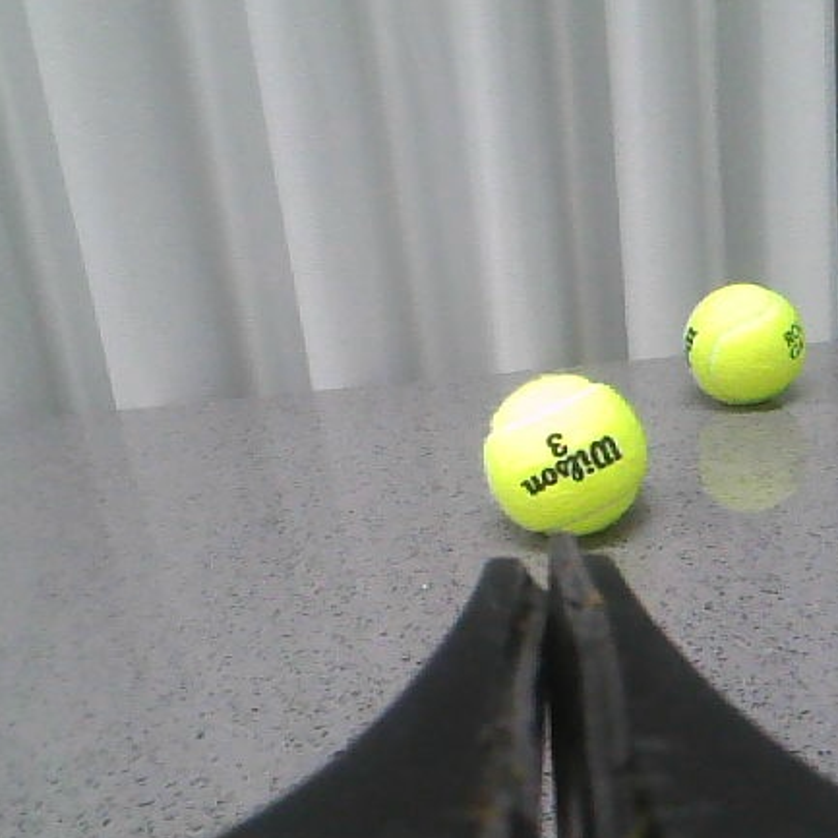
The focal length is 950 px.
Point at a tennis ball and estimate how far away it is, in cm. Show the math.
Location: (566, 449)
Opposite edges: (484, 453), (645, 453)
Size in the image = 645 - 484 = 161 px
Physical size ~ 6.6 cm
Depth = focal length * physical size / size in the image = 950 * 6.6 / 161 = 38.9 cm
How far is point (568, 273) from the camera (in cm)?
67.7
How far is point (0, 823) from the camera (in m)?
0.265
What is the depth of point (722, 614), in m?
0.329
